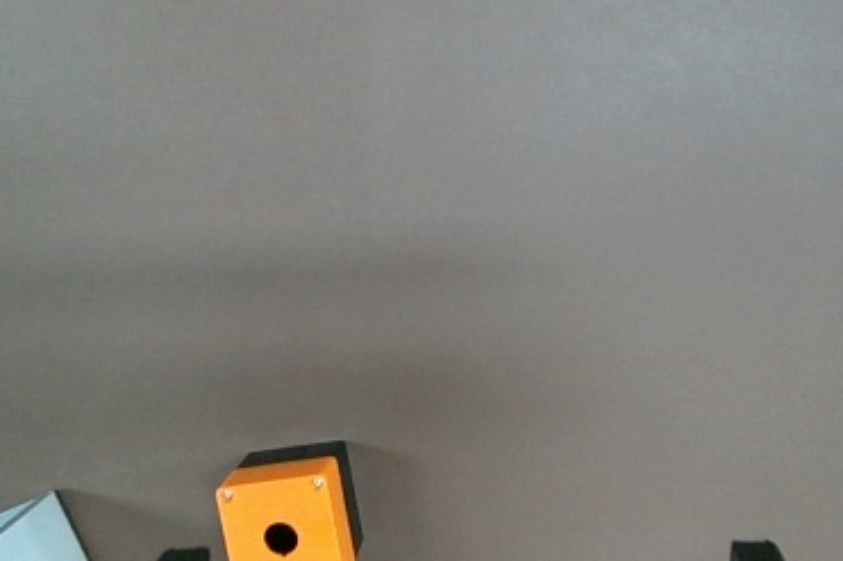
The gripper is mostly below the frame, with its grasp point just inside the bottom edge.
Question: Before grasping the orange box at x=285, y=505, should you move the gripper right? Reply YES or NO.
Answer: NO

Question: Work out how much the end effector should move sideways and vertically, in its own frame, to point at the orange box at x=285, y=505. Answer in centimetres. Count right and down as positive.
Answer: -14.0, 15.3

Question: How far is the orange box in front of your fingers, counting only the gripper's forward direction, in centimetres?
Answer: 37.4

